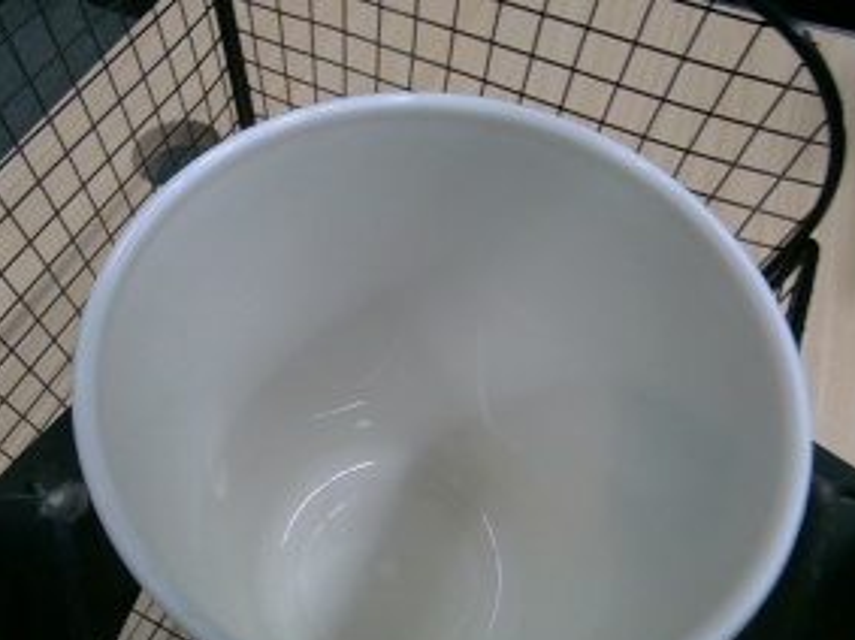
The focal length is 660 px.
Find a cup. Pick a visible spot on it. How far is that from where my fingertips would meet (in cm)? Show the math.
Where the fingertips would meet: at (400, 406), depth ≈ 11.4 cm
Cup: at (436, 409), depth ≈ 11.3 cm
Ahead = object depth − fingertip depth = 11.3 − 11.4 = -0.1 cm
Right of the fingertips ≈ 0.6 cm
Down from the fingertips ≈ 0.0 cm
Distance = √(ahead² + right² + down²) = √((-0.1)² + 0.6² + 0.0²) = 0.6 cm
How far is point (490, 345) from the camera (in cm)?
9.5
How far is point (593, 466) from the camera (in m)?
0.086
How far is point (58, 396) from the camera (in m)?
0.284
